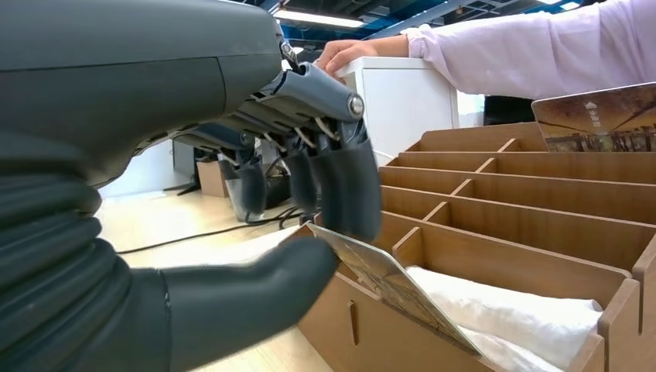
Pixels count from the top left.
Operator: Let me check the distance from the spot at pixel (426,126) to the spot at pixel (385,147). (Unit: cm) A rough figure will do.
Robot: about 9cm
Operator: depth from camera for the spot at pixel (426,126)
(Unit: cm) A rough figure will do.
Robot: about 53cm
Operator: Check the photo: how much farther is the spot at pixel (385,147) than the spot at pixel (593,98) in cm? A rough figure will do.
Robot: about 34cm
